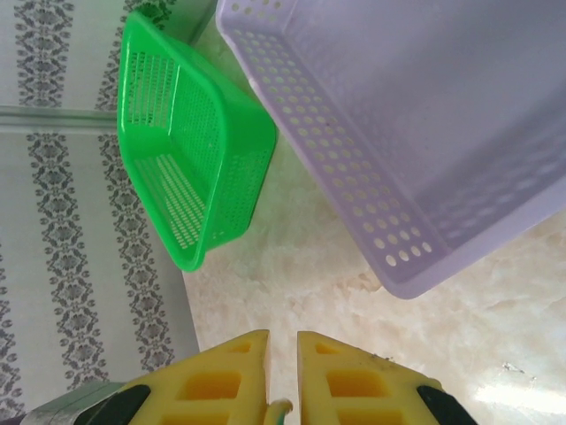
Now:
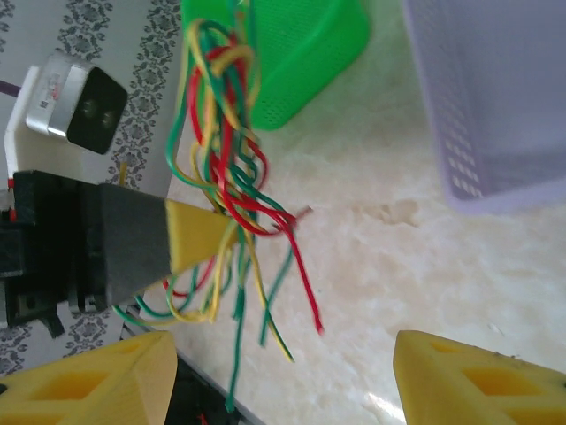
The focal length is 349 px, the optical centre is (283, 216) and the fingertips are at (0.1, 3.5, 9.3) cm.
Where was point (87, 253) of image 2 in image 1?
out of view
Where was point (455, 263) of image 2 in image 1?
[446, 314]
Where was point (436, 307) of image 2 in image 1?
[451, 361]
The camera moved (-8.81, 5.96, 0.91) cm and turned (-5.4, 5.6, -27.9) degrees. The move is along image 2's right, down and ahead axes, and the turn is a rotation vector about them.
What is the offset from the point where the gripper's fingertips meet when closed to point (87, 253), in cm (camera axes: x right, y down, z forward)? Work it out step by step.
In image 1: out of view, so can't triangulate
Depth by eye ≈ 16.7 cm
Right of the camera = (x - centre x) × depth / focal length = (87 - 283) × 16.7 / 349 = -9.4 cm
Down from the camera = (y - centre y) × depth / focal length = (253 - 216) × 16.7 / 349 = 1.8 cm
From the fingertips = (right, down, depth) - fingertips = (-9.4, 1.8, 16.7) - (0.1, 3.5, 9.3) = (-9.5, -1.7, 7.4) cm
Is that point where the fingertips would close? no
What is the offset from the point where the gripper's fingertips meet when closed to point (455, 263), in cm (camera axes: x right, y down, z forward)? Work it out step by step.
In image 1: (446, 314)
Lens distortion: small
Corrected for the turn = (446, 314) rotated by (5.4, -5.6, 27.9) degrees = (351, 331)
Disparity in x = 351 - 455 = -104 px
Pixels from centre = 351 - 283 = 68 px
Depth = (focal length × move right - pixels from centre × move ahead) / disparity = (349 × (-8.81) - 68 × 0.91) / (-104) = (-3074.69 - 61.88) / (-104) = -3136.57 / (-104) = 30.2 cm
Right of the camera = (x - centre x) × depth / focal length = (455 - 283) × 30.2 / 349 = 14.9 cm
Down from the camera = (y - centre y) × depth / focal length = (263 - 216) × 30.2 / 349 = 4.1 cm
From the fingertips = (right, down, depth) - fingertips = (14.9, 4.1, 30.2) - (0.1, 3.5, 9.3) = (14.8, 0.6, 20.9) cm
Is that point where the fingertips would close? no
